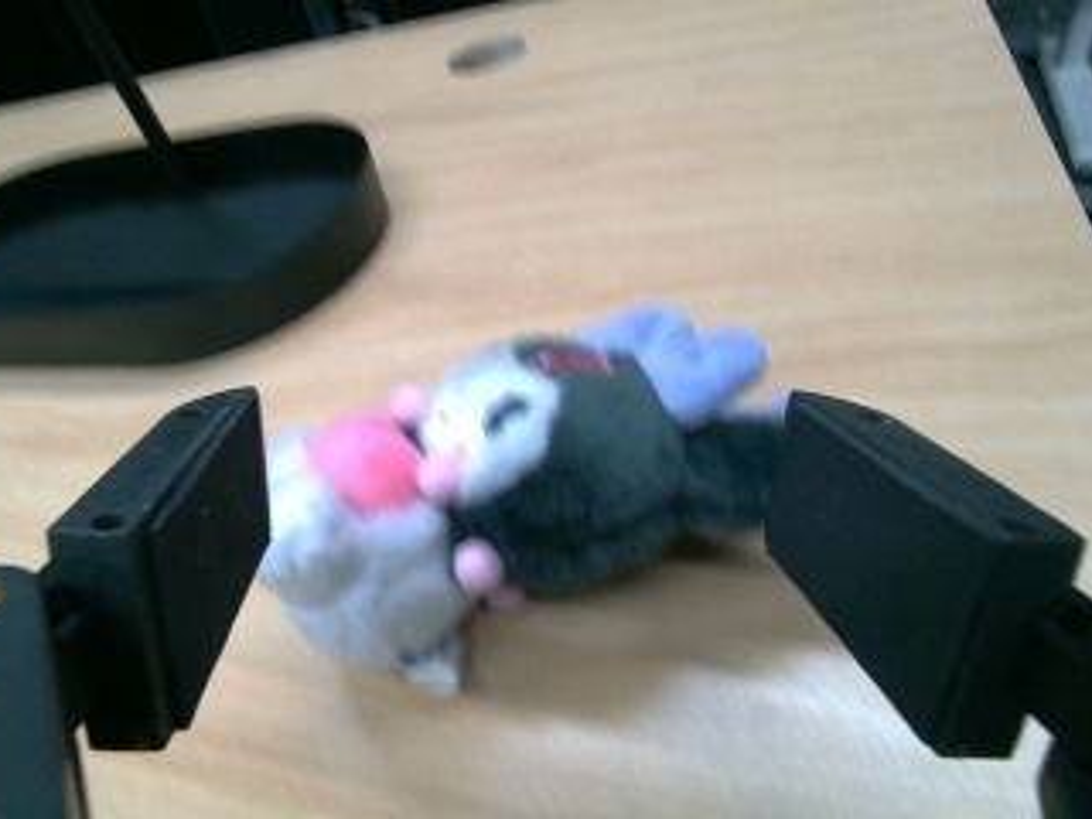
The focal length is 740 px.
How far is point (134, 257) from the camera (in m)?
0.381
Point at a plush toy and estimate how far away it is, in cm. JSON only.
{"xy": [530, 476], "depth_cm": 14.6}
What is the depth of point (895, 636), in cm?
7.9
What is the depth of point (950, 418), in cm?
18.4
